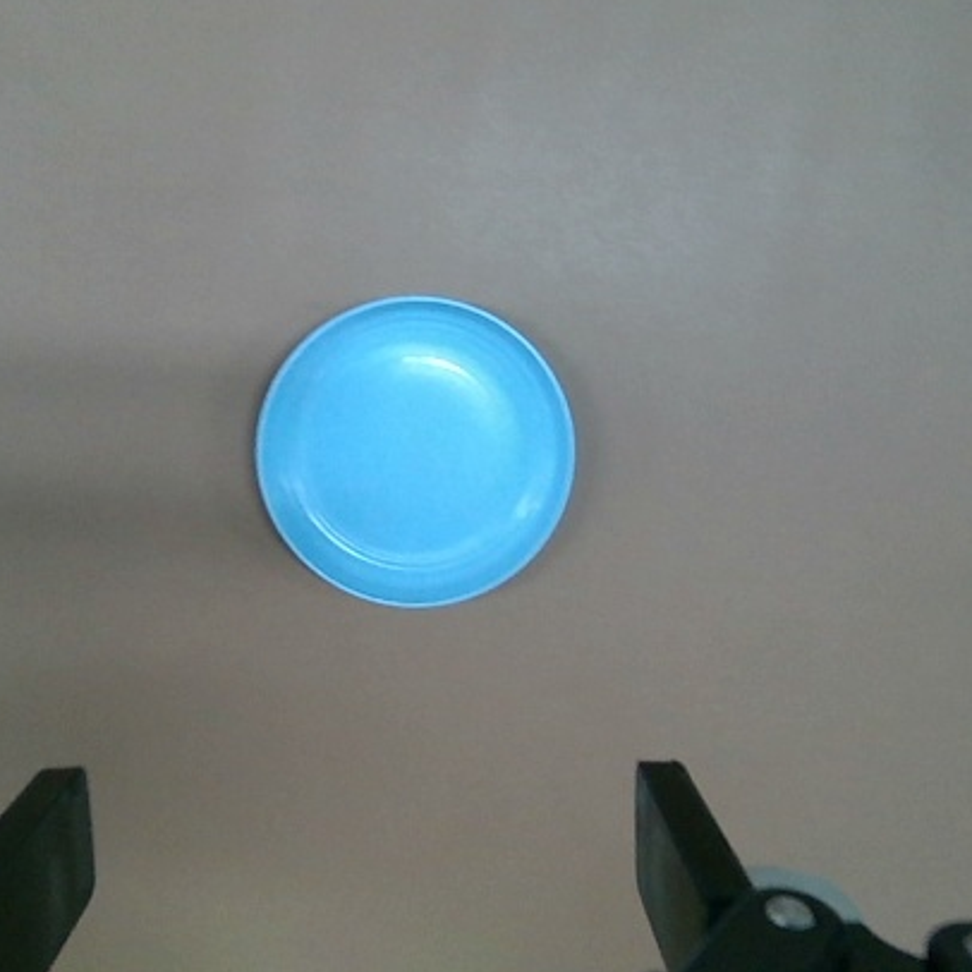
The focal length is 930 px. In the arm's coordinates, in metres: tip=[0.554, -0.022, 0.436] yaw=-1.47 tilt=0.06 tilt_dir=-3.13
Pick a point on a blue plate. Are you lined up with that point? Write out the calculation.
Blue plate: pixel (412, 434)
Spot straight below the gripper: (407, 416)
Error right in the image ≈ 0.004 m
Error up in the image ≈ -0.011 m
Image right, in the arm's axes = (cos(yaw), sin(yaw)) = (cos(-1.47), sin(-1.47)) = (0.101, -0.995)
Image up, in the arm's axes = (-sin(yaw), cos(yaw)) = (0.995, 0.101)
Move = error right × image right + error up × image up = 0.004 × (0.101, -0.995) + (-0.011) × (0.995, 0.101) = (-0.011, -0.005) m
Goal = tip + move = (0.554, -0.022) + (-0.011, -0.005) = (0.543, -0.027) m
Distance to move = √((-0.011)² + (-0.005)²) = 0.012 m
Lined up (within 0.02 m)? 0.012 < 0.02, so yes
